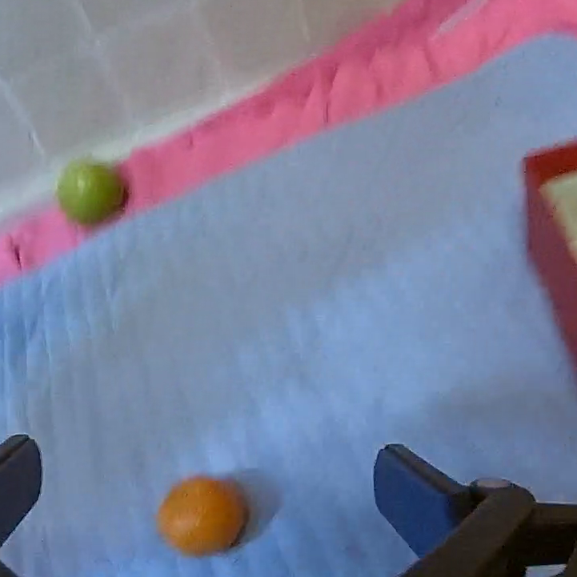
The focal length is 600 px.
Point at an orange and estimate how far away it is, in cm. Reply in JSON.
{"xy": [205, 513], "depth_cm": 23.2}
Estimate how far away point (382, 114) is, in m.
0.382
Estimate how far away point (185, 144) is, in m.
0.420
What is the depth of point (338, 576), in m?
0.222
